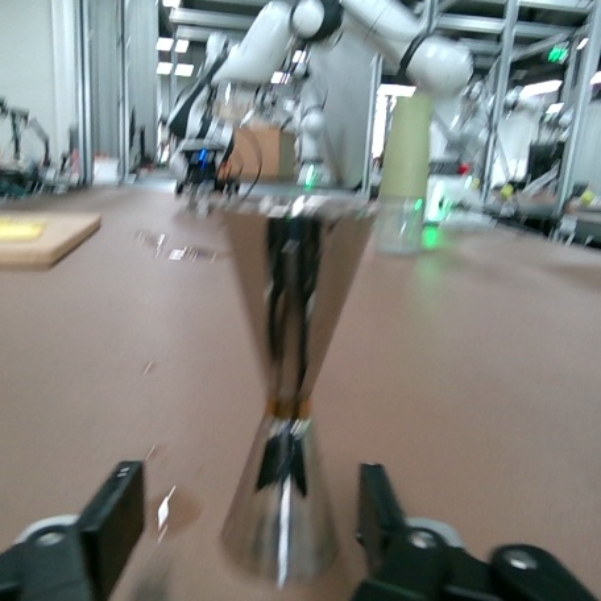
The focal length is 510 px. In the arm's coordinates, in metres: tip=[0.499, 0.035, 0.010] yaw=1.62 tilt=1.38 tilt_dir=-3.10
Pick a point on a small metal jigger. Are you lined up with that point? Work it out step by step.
Small metal jigger: pixel (298, 248)
Going straight down, the gripper lands at: (251, 483)
Error right in the image ≈ 0.012 m
Error up in the image ≈ -0.005 m, ignoring height (the point only appears above the landing spot because of the viewpoint)
Image right, in the arm's axes = (cos(yaw), sin(yaw)) = (cos(1.62), sin(1.62)) = (-0.049, 0.999)
Image up, in the arm's axes = (-sin(yaw), cos(yaw)) = (-0.999, -0.049)
Move = error right * image right + error up * image up = 0.012 * (-0.049, 0.999) + (-0.005) * (-0.999, -0.049) = (0.004, 0.012) m
New position = tip + move = (0.499, 0.035) + (0.004, 0.012) = (0.503, 0.047) m
Distance to move = sqrt(0.004^2 + 0.012^2) = 0.013 m
Lined up (within 0.02 m)? 0.013 < 0.02, so yes
